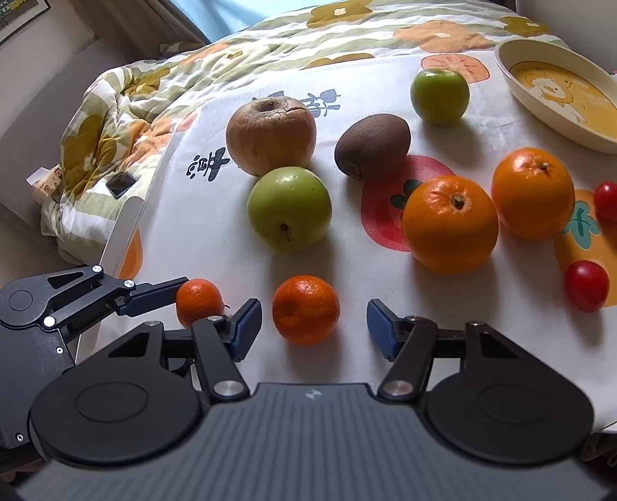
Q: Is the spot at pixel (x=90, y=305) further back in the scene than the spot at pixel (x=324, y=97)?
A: no
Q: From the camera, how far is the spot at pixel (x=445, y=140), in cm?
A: ~21.5 cm
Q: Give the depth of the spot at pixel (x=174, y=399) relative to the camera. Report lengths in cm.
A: ~4.9 cm
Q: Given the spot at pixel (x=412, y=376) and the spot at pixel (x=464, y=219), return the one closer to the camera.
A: the spot at pixel (x=412, y=376)
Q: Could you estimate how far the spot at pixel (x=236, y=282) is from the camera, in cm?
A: ~20.4 cm
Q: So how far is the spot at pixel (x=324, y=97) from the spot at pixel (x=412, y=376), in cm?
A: ~29.4 cm
